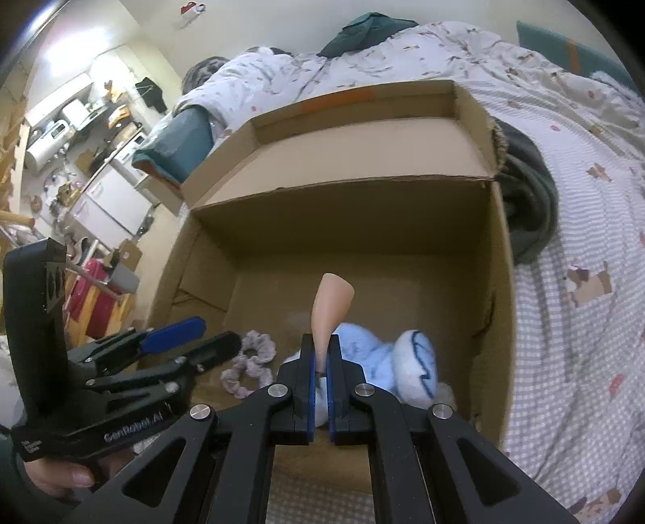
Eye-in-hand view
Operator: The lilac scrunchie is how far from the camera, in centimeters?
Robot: 23.0
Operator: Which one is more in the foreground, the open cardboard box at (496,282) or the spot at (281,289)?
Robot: open cardboard box at (496,282)
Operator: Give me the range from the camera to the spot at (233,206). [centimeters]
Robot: 21.4
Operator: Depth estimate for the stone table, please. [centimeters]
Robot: No stone table in view
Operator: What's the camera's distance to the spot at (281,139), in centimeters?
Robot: 31.8
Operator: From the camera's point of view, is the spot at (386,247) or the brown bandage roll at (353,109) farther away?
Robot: Not in this picture
